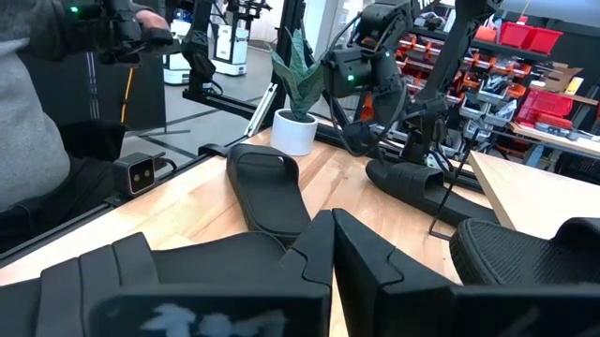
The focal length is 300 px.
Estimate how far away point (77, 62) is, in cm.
180.7
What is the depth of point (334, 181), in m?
0.57
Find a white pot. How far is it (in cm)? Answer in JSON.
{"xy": [292, 134], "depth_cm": 62.0}
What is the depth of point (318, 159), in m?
0.65
